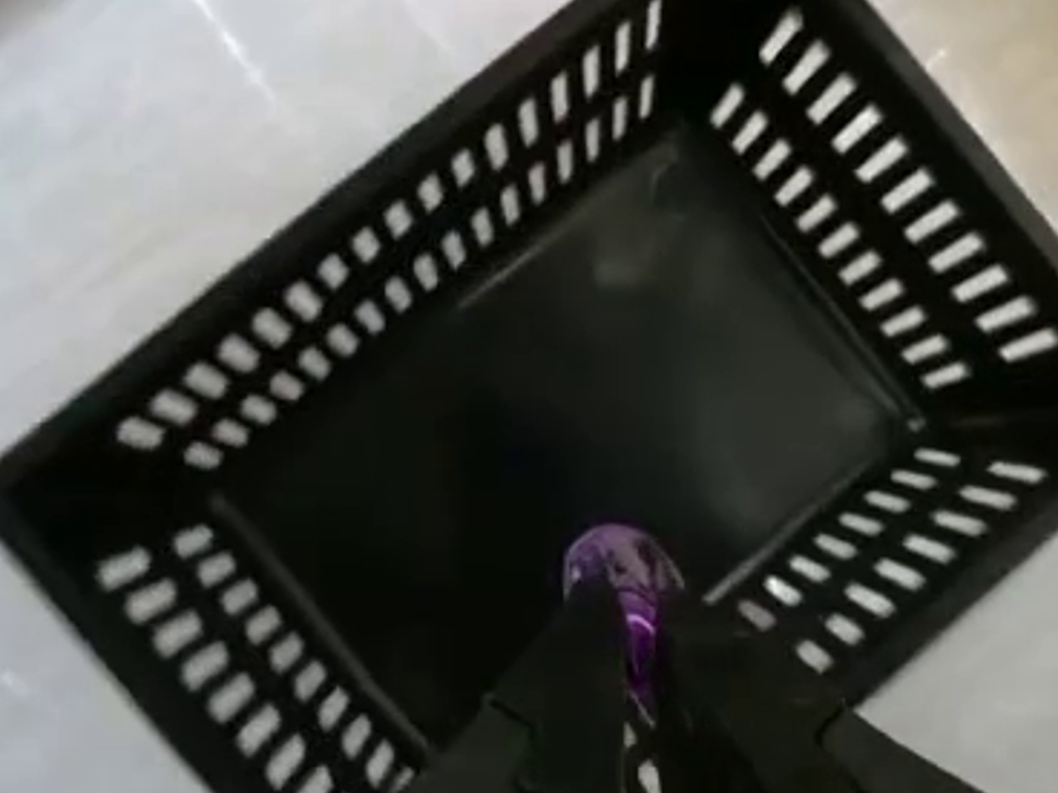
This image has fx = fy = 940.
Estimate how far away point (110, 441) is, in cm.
14.5
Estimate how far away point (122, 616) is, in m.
0.141
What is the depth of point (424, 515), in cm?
19.0
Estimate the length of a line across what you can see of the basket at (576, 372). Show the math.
Real span ≈ 15.5 cm
Opposite edges: (194, 766), (979, 141)
Span in pixels = √((979 − 194)² + (766 − 141)²) = 1003 px
